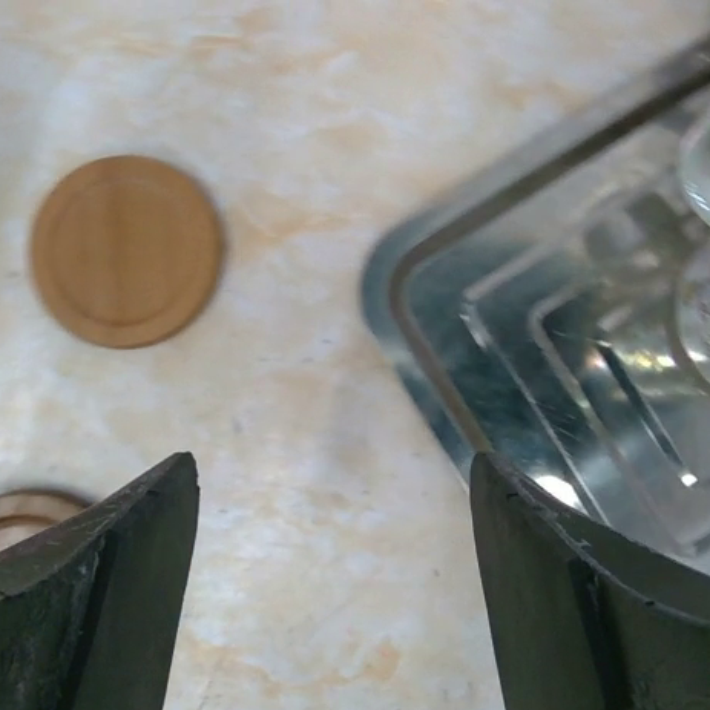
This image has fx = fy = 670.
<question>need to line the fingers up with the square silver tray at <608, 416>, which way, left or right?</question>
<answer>right</answer>
